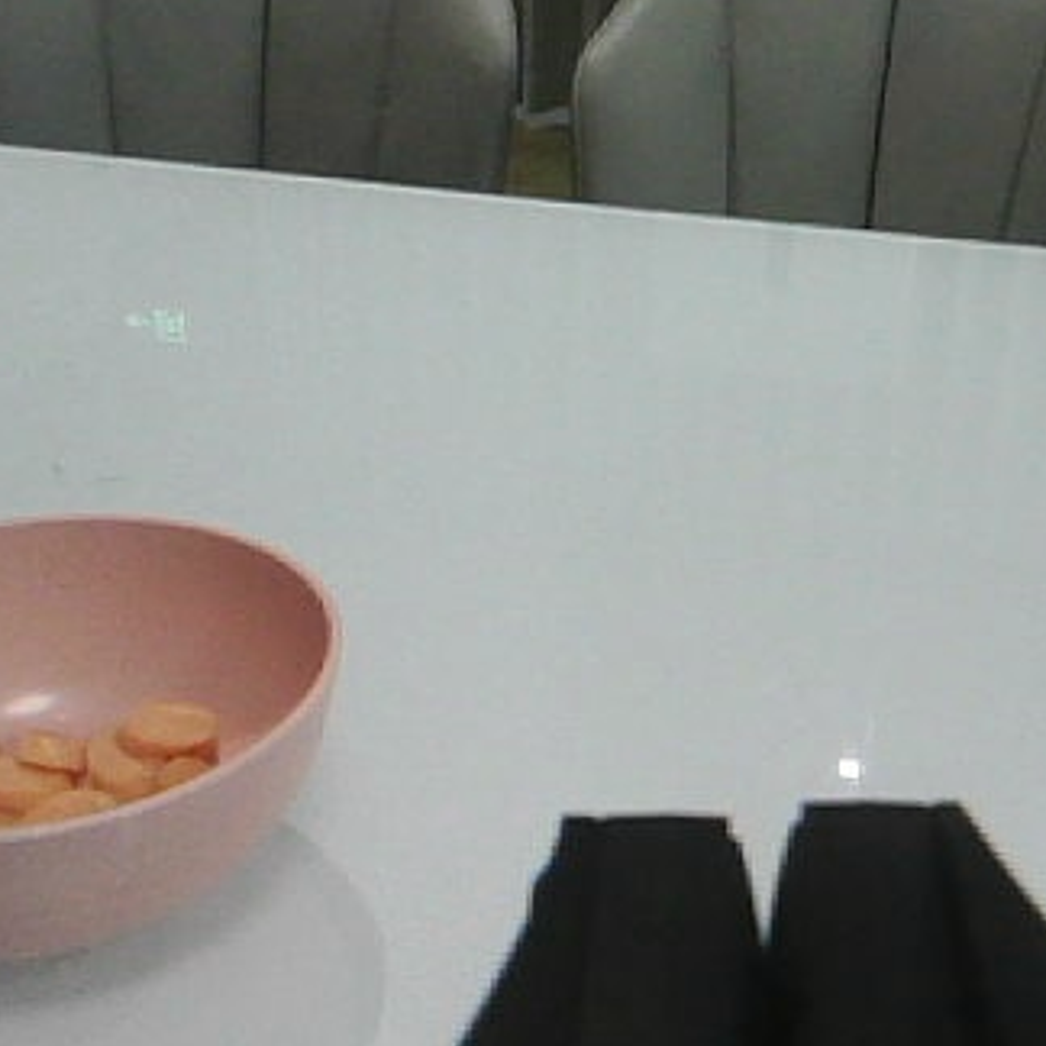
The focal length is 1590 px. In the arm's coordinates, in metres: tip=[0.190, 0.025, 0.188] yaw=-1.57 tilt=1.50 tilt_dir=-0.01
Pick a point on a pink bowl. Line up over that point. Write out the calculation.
Pink bowl: at (14, 627)
Going straight down, the gripper lands at: (768, 932)
Error right in the picture: about -0.183 m
Error up in the picture: about 0.264 m
Picture right, in the arm's axes = (cos(yaw), sin(yaw)) = (cos(-1.57), sin(-1.57)) = (0.001, -1.000)
Picture up, in the arm's axes = (-sin(yaw), cos(yaw)) = (1.000, 0.001)
Move = error right * picture right + error up * picture up = -0.183 * (0.001, -1.000) + 0.264 * (1.000, 0.001) = (0.264, 0.183) m
Goal = tip + move = (0.190, 0.025) + (0.264, 0.183) = (0.454, 0.208) m
Distance to move = sqrt(0.264^2 + 0.183^2) = 0.321 m
Lined up to begin with (within 0.02 m)? 0.321 >= 0.02, so no
